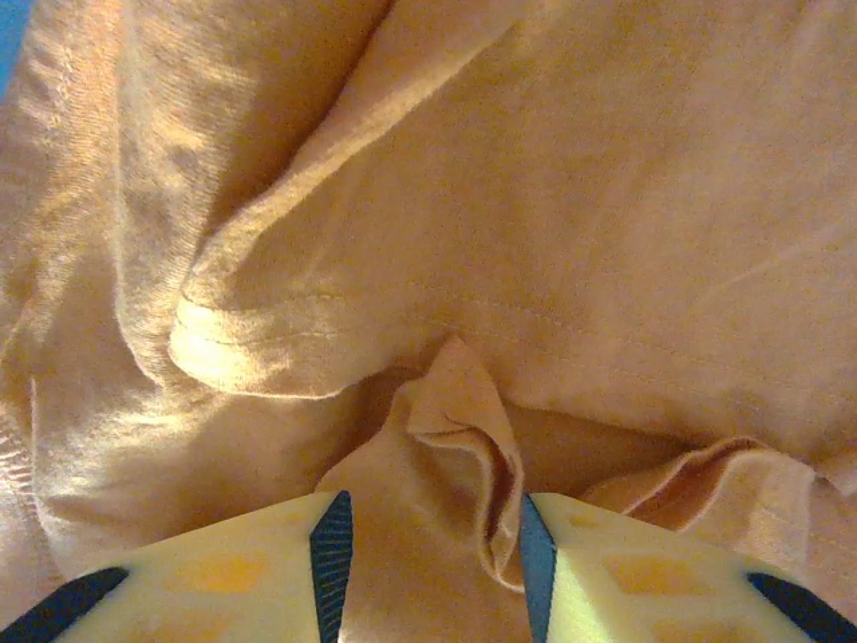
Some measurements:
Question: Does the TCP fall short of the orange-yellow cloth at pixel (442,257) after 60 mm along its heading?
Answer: No

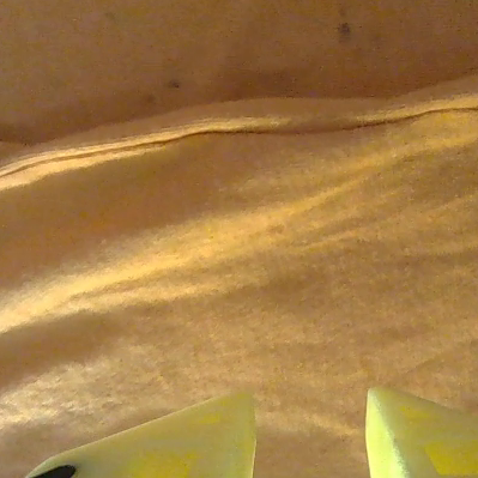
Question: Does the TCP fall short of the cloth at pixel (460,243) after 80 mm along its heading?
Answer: No

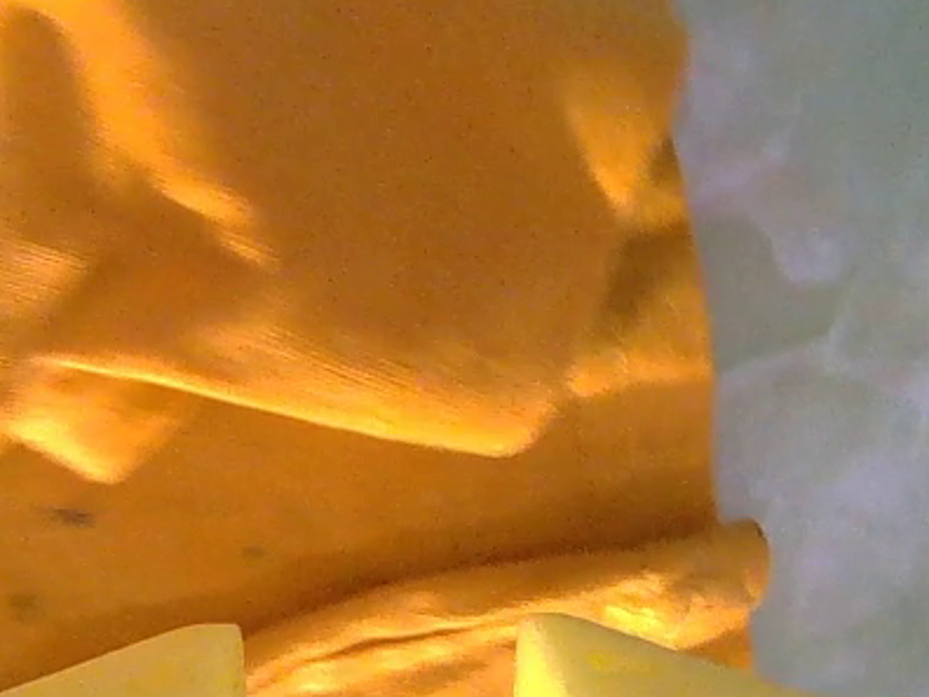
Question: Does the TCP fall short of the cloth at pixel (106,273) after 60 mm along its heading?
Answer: No

